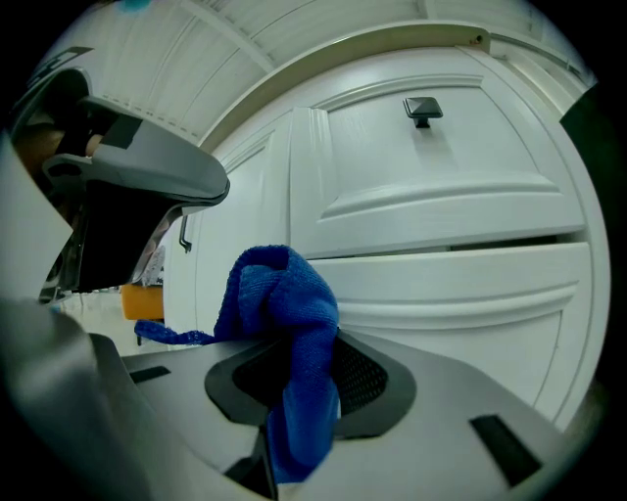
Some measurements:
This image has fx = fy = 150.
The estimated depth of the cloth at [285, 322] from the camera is 8.3 cm.
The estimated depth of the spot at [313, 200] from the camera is 12.6 cm.
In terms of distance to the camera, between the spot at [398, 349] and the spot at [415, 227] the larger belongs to the spot at [415, 227].
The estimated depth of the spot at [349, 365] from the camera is 7.4 cm.
